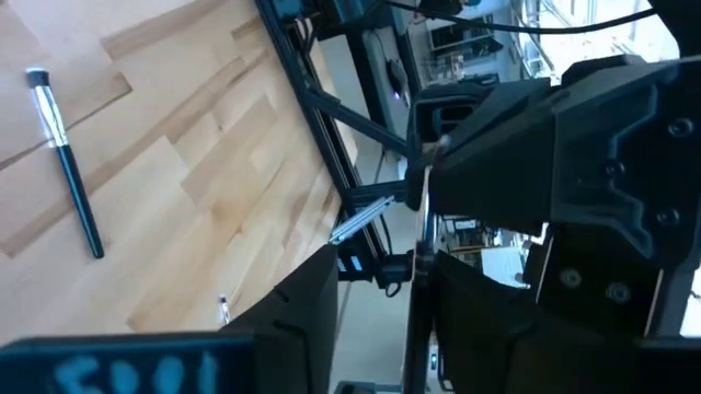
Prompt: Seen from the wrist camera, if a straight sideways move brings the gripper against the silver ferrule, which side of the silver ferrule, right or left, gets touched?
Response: Right

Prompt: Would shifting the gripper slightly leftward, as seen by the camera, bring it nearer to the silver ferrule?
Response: Yes

